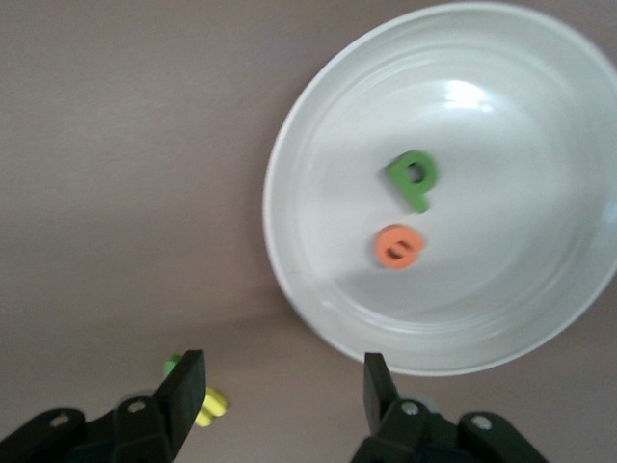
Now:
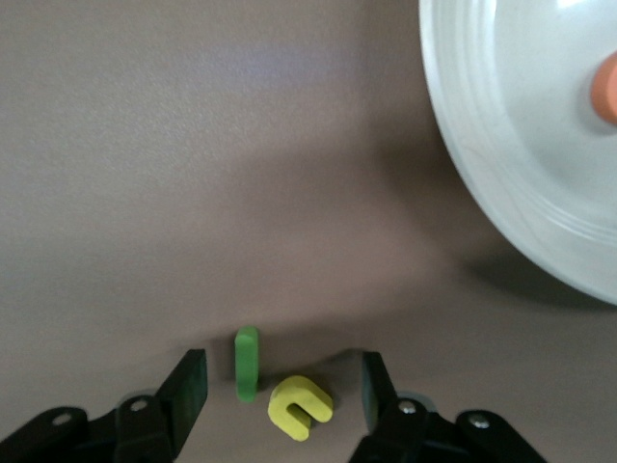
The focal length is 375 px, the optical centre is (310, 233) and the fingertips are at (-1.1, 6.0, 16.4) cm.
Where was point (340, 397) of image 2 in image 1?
[231, 401]
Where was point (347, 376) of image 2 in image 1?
[234, 388]
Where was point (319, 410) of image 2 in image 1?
[216, 408]
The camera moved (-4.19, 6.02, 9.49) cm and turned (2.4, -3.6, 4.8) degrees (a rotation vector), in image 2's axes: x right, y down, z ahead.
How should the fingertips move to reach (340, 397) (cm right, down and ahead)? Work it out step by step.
Same point in image 1: (231, 401)
Lens distortion: small
Corrected for the turn = (231, 401) rotated by (-2.4, 3.6, -4.8) degrees = (269, 424)
Parallax in x = 269 - 340 = -71 px
Pixels from centre = 269 - 310 = -41 px
Depth = (focal length · move right - pixels from centre · move ahead) / parallax = (375 · (-4.19) - (-41) · 9.49) / (-71) = (-1571.25 - (-389.09)) / (-71) = -1182.16 / (-71) = 16.7 cm
Right of the camera = (x - centre x) · depth / focal length = (340 - 310) · 16.7 / 375 = 1.3 cm
Down from the camera = (y - centre y) · depth / focal length = (397 - 233) · 16.7 / 375 = 7.3 cm
From the fingertips = (right, down, depth) - fingertips = (1.3, 7.3, 16.7) - (-1.1, 6.0, 16.4) = (2.4, 1.3, 0.3) cm
Between the fingers? maybe
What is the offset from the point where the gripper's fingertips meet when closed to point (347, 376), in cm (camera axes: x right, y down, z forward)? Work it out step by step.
Same point in image 1: (234, 388)
Lens distortion: small
Corrected for the turn = (234, 388) rotated by (-2.4, 3.6, -4.8) degrees = (271, 410)
Parallax in x = 271 - 347 = -76 px
Pixels from centre = 271 - 310 = -39 px
Depth = (focal length · move right - pixels from centre · move ahead) / parallax = (375 · (-4.19) - (-39) · 9.49) / (-76) = (-1571.25 - (-370.11)) / (-76) = -1201.14 / (-76) = 15.8 cm
Right of the camera = (x - centre x) · depth / focal length = (347 - 310) · 15.8 / 375 = 1.6 cm
Down from the camera = (y - centre y) · depth / focal length = (376 - 233) · 15.8 / 375 = 6.0 cm
From the fingertips = (right, down, depth) - fingertips = (1.6, 6.0, 15.8) - (-1.1, 6.0, 16.4) = (2.7, 0.0, -0.6) cm
Between the fingers? maybe
